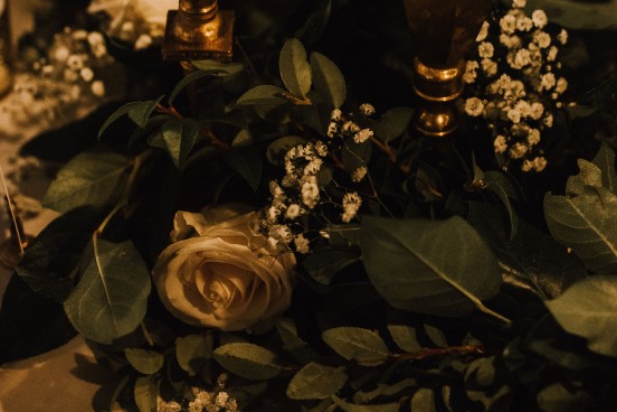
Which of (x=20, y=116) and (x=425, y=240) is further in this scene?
(x=20, y=116)

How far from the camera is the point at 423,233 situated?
0.65 m

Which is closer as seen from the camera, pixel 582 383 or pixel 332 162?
pixel 582 383

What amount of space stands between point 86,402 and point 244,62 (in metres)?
0.34

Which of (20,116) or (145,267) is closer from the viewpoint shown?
(145,267)

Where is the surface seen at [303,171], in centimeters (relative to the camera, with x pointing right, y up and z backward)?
(0, 3, -74)

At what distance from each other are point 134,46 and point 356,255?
372 mm

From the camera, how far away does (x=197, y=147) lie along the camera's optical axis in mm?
824

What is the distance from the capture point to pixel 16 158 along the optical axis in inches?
41.4

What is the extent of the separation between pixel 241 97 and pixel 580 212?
29 cm

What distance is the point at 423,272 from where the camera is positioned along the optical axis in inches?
26.2

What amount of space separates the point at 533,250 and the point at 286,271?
20cm

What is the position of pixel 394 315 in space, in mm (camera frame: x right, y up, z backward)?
(70, -89, -745)

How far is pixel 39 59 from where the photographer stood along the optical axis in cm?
110

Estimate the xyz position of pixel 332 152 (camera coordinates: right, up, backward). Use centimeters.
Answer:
(2, 5, -77)

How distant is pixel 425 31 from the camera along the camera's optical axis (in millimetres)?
727

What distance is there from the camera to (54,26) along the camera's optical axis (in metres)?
1.15

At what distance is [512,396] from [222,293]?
0.25m

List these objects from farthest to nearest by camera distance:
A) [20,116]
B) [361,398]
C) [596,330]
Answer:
1. [20,116]
2. [361,398]
3. [596,330]

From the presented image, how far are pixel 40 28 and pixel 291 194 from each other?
1.72ft

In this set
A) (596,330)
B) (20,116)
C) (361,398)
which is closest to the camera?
(596,330)

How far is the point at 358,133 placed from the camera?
0.73 metres

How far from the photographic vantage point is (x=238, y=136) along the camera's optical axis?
788 millimetres
